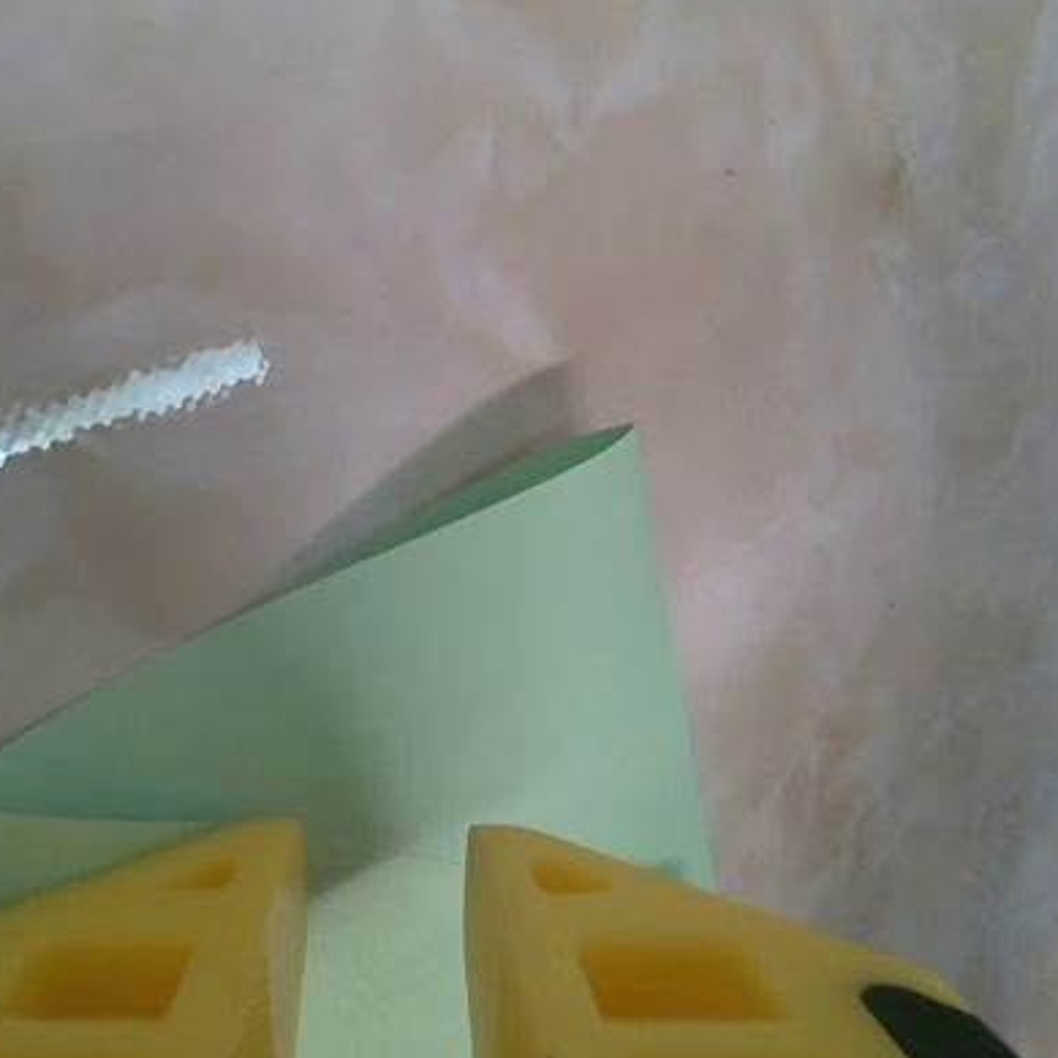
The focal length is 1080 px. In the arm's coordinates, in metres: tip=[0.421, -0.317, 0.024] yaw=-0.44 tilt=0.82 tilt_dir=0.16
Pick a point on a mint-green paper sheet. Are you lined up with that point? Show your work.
Mint-green paper sheet: pixel (482, 670)
Going straight down, the gripper lands at: (339, 852)
Error right in the image ~ 0.017 m
Error up in the image ~ 0.015 m
Image right, in the arm's axes = (cos(yaw), sin(yaw)) = (cos(-0.44), sin(-0.44)) = (0.905, -0.426)
Image up, in the arm's axes = (-sin(yaw), cos(yaw)) = (0.426, 0.905)
Move = error right * image right + error up * image up = 0.017 * (0.905, -0.426) + 0.015 * (0.426, 0.905) = (0.022, 0.006) m
Target = tip + move = (0.421, -0.317) + (0.022, 0.006) = (0.443, -0.311) m
Length of the move = sqrt(0.022**2 + 0.006**2) = 0.023 m
Lined up (within 0.02 m)? 0.023 >= 0.02, so no
